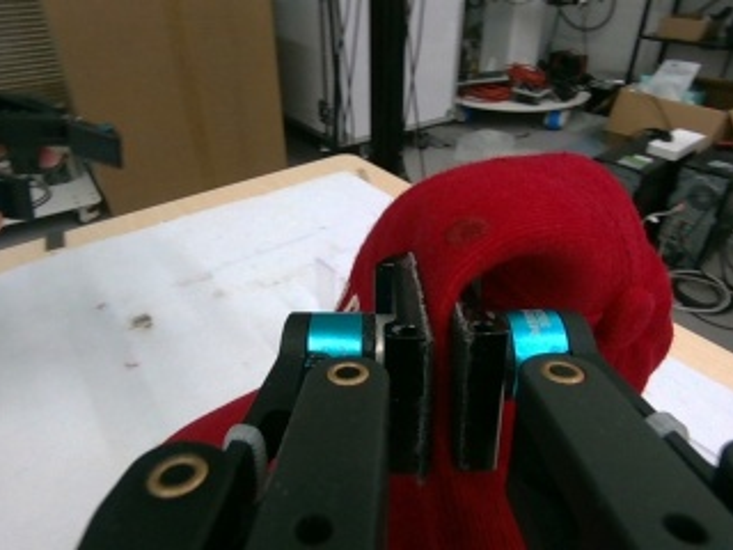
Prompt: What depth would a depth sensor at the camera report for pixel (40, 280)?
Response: 51.0 cm

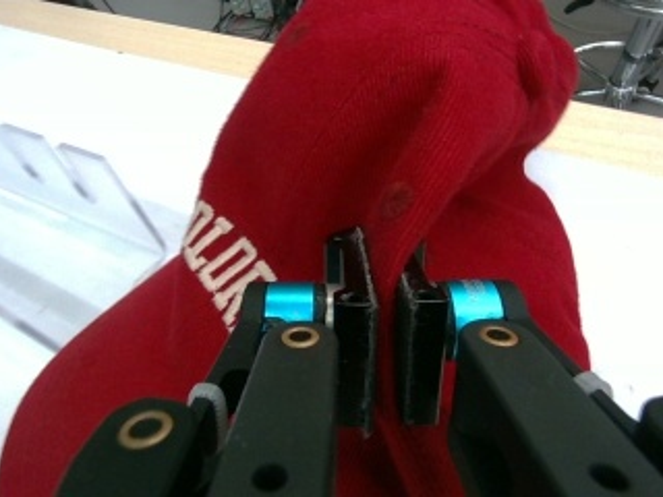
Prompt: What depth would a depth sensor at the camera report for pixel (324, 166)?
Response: 11.6 cm

